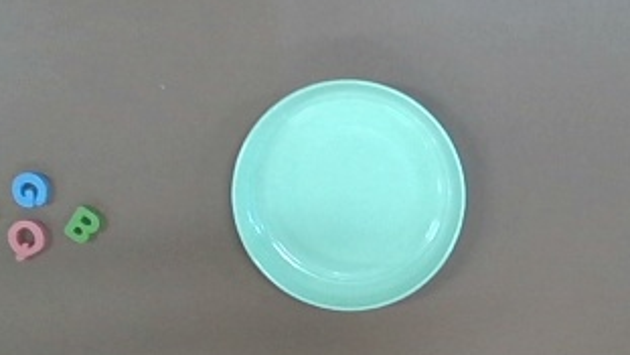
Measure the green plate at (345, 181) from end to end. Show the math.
Actual span ≈ 20.0 cm
Edges: (231, 194), (464, 194)
Span in the image = 464 − 231 = 233 px
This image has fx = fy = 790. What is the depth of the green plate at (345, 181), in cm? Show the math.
Distance = focal length × actual span / span in the image = 790 × 20.0 / 233 = 67.8 cm
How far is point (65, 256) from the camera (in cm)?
71.3
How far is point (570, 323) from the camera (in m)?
0.705
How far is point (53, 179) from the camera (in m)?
0.702
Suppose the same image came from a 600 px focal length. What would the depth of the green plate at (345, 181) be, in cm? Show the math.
Distance = focal length × actual span / span in the image = 600 × 20.0 / 233 = 51.5 cm
